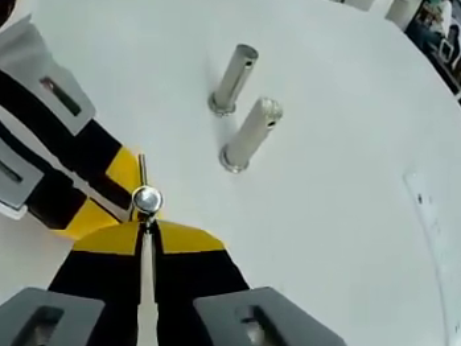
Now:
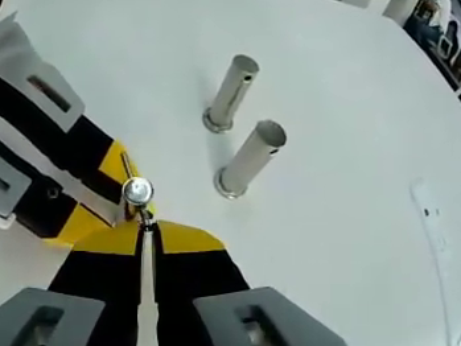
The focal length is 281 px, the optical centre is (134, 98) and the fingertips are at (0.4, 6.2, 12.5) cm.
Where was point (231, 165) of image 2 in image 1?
[234, 142]
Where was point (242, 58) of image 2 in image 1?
[243, 47]
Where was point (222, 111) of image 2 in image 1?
[226, 95]
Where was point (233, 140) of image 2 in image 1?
[236, 120]
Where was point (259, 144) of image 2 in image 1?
[259, 119]
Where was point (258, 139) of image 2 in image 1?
[258, 115]
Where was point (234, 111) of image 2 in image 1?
[237, 94]
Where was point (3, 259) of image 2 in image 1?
[13, 248]
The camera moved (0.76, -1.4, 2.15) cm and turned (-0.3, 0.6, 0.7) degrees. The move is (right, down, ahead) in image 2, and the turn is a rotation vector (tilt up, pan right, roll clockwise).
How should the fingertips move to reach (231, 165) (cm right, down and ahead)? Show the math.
Match in image 1: (234, 142)
Lens distortion: too large to triangulate
Depth ≈ 17.1 cm
Right of the camera ≈ 6.3 cm
Down from the camera ≈ 4.4 cm
Offset = (right, down, depth) - fingertips = (6.3, 4.4, 17.1) - (0.4, 6.2, 12.5) = (5.9, -1.8, 4.6) cm
Would the fingertips close on that exact spot? no
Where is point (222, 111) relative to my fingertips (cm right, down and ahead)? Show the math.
Match in image 1: (226, 95)
Lens distortion: small
Without the rotation = (226, 95) rotated by (0.3, -0.6, -0.7) degrees = (223, 92)
Parallax in y = 92 - 111 = -19 px
Pixels from centre = 92 - 98 = -6 px
Depth = (focal length * move down - pixels from centre * move ahead) / parallax = (281 * (-1.4) - (-6) * 2.15) / (-19) = (-393.4 - (-12.9)) / (-19) = -380.5 / (-19) = 20.0 cm
Right of the camera ≈ 6.5 cm
Down from the camera ≈ 1.0 cm
Offset = (right, down, depth) - fingertips = (6.5, 1.0, 20.0) - (0.4, 6.2, 12.5) = (6.1, -5.2, 7.5) cm
Would the fingertips close on that exact spot? no
